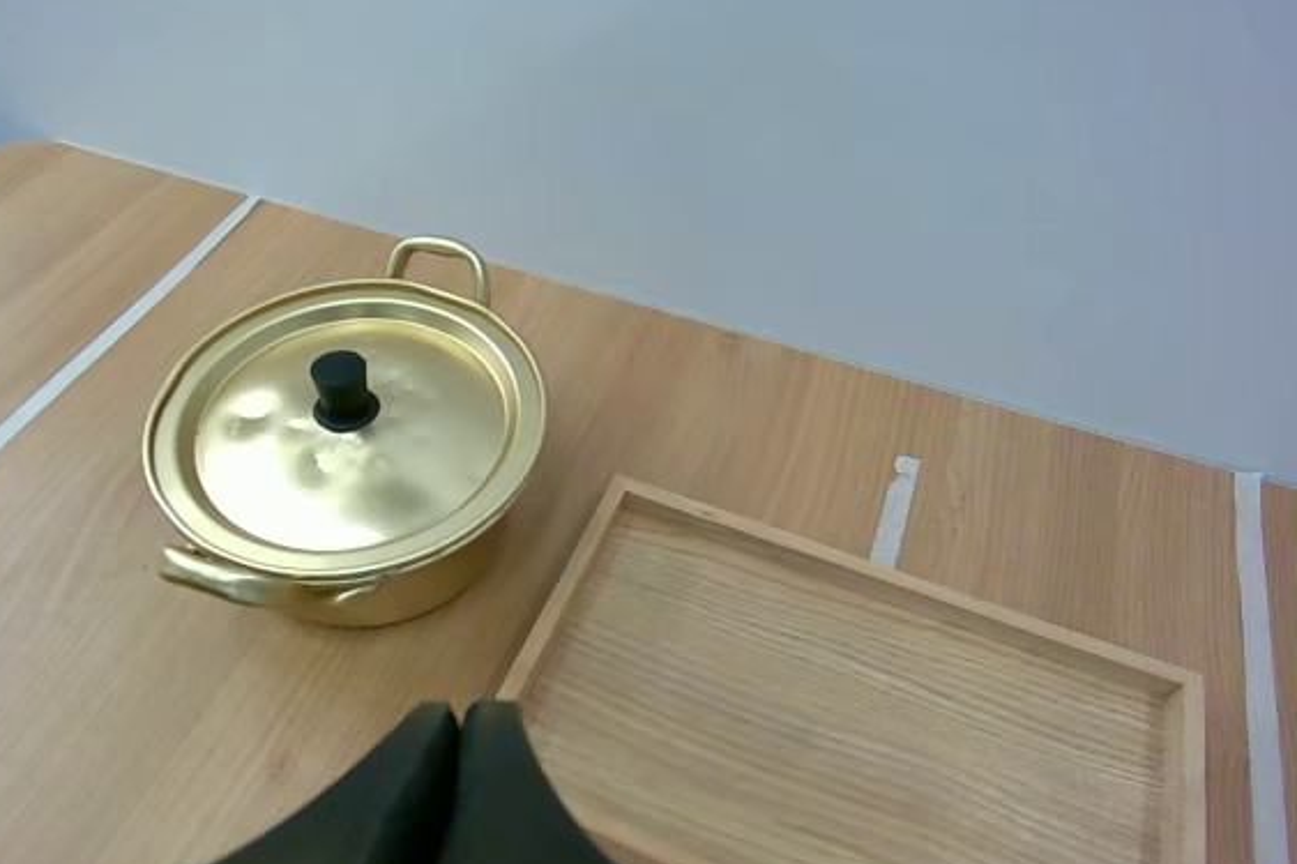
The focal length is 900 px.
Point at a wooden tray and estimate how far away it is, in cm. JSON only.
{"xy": [941, 789], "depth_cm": 34.7}
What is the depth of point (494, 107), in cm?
47.3
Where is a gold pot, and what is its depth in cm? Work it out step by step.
Pixel: (342, 445)
Edges: (180, 529), (538, 372)
Span in pixels = sqrt((538 - 180)**2 + (529 - 372)**2) = 391 px
True span ~ 16.1 cm
Depth = focal length * true span / span in pixels = 900 * 16.1 / 391 = 37.1 cm
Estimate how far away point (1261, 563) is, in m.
0.420
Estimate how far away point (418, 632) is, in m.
0.399
